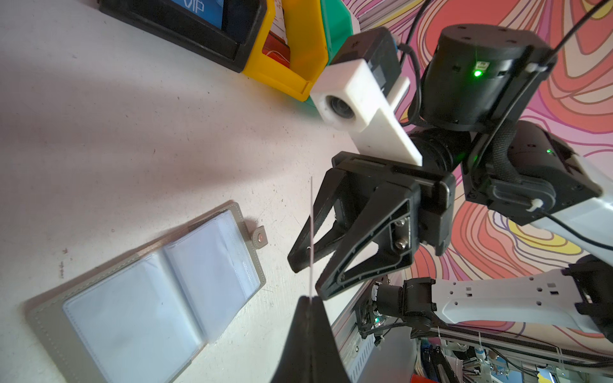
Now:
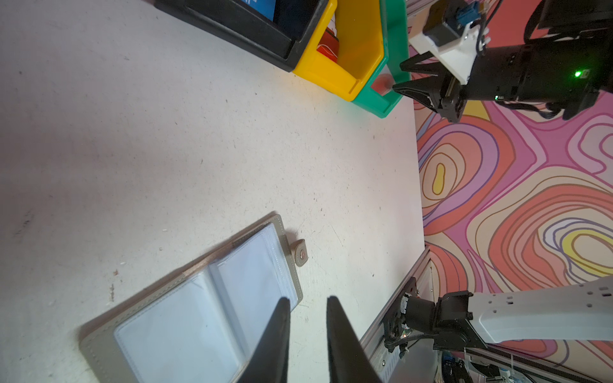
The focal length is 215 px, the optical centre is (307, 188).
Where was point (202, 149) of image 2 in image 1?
[155, 140]
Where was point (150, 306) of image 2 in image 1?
[102, 283]
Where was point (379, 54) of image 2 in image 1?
[324, 58]
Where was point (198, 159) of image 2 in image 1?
[150, 149]
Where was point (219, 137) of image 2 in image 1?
[172, 130]
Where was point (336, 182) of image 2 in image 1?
[297, 175]
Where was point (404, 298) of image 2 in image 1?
[375, 286]
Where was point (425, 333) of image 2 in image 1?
[396, 318]
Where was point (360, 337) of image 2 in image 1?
[331, 323]
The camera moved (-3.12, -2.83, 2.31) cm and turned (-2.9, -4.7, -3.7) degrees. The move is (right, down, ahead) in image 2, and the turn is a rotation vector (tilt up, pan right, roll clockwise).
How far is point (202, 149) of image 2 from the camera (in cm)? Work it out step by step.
Same point in image 1: (155, 140)
Lens distortion: small
Without the rotation = (155, 140) rotated by (2.9, 4.7, 3.7) degrees = (182, 122)
Disparity in y = 122 - 149 = -27 px
Pixels from centre = 122 - 188 = -66 px
Depth = (focal length * move down - pixels from centre * move ahead) / disparity = (215 * (-2.83) - (-66) * 2.31) / (-27) = (-608.45 - (-152.46)) / (-27) = -455.99 / (-27) = 16.9 cm
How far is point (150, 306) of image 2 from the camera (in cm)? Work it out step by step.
Same point in image 1: (102, 283)
Lens distortion: small, but non-square pixels can throw off triangulation
Depth ≈ 14.4 cm
